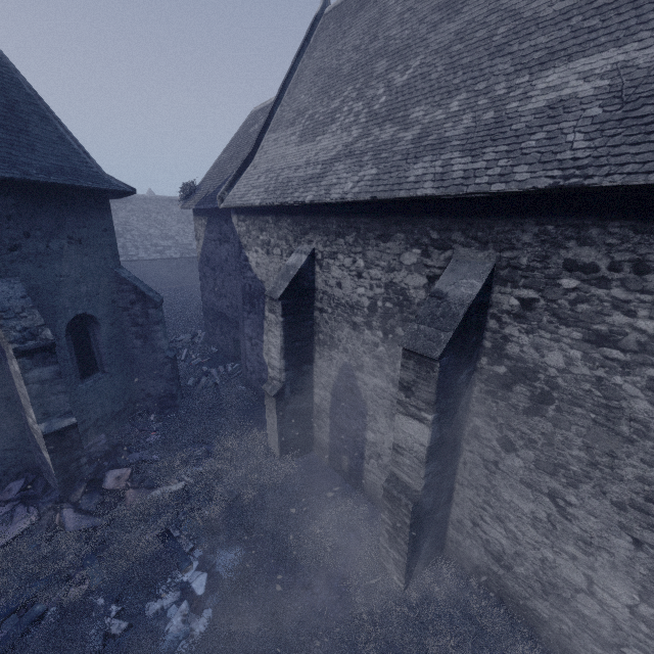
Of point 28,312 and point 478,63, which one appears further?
point 28,312

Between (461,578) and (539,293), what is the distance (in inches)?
210

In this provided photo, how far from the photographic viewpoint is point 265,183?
9188mm

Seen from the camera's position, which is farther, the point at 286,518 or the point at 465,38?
the point at 286,518

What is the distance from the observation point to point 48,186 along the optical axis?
7641mm

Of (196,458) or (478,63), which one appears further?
(196,458)

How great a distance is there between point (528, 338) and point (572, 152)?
7.43 ft

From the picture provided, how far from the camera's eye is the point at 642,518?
387cm

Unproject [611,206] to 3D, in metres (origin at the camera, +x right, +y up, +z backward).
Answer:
(3.13, 1.32, -3.59)

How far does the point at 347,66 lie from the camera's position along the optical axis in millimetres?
8602

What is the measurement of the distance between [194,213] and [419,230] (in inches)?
531

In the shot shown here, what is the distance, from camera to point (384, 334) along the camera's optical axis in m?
6.59

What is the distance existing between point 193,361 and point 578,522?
48.7ft

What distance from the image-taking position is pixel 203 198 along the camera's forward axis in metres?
13.7

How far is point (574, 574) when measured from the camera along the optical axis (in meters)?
4.57

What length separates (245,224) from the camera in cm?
1046

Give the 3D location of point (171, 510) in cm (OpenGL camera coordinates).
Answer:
(-349, -411, -732)

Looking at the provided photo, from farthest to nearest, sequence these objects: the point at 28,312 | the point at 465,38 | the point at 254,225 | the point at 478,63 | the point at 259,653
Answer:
the point at 254,225, the point at 28,312, the point at 465,38, the point at 478,63, the point at 259,653

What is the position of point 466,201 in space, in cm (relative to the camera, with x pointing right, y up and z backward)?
(206, 185, -482)

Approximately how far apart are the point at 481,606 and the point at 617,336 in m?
5.06

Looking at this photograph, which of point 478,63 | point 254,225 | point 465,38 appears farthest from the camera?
point 254,225

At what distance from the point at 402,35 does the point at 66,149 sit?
28.2 feet

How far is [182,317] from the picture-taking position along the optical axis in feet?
70.6
